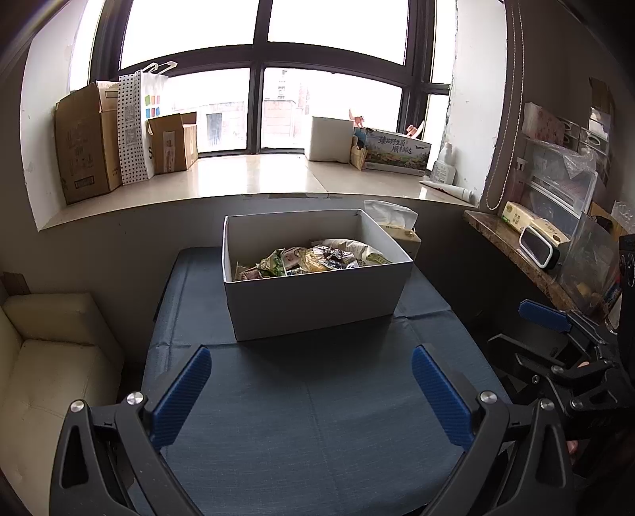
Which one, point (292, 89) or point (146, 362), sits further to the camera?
point (292, 89)

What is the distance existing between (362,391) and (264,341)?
16.8 cm

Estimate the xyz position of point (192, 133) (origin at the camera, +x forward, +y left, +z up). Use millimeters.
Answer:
(738, 465, 544)

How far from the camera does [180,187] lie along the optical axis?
0.561m

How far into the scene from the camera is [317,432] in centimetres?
26.2

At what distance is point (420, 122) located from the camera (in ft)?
3.042

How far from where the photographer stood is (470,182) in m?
0.700

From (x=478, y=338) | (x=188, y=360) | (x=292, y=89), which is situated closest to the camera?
(x=188, y=360)

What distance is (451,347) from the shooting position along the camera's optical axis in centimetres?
38.0

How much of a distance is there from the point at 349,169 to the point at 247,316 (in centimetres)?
67.6

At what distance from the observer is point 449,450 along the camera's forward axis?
230 millimetres

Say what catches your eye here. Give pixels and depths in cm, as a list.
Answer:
- blue-covered worktop [318,436]: 25.7 cm
- white box [318,310]: 36.9 cm

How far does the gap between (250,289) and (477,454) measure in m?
0.296

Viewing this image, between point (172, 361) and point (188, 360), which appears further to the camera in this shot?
point (172, 361)

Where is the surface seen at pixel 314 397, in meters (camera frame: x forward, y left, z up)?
(0.303, -0.001, -0.166)

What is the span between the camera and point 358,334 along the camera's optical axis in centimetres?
39.8

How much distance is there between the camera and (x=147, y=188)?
0.561 meters

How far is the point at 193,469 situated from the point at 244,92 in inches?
46.20
